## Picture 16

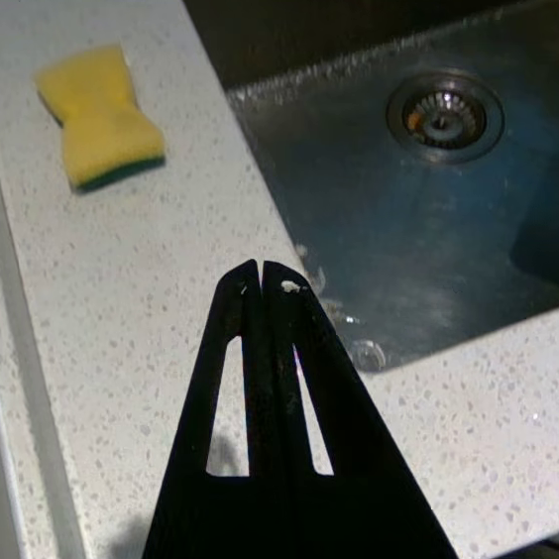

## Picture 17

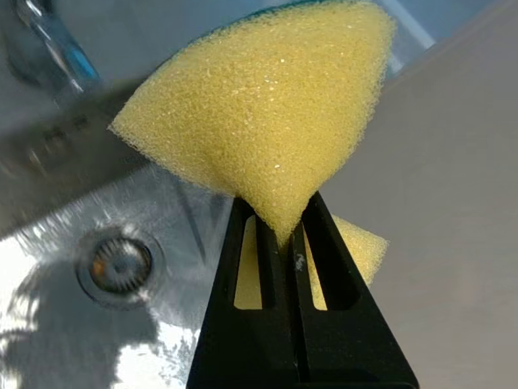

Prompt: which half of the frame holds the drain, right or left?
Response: left

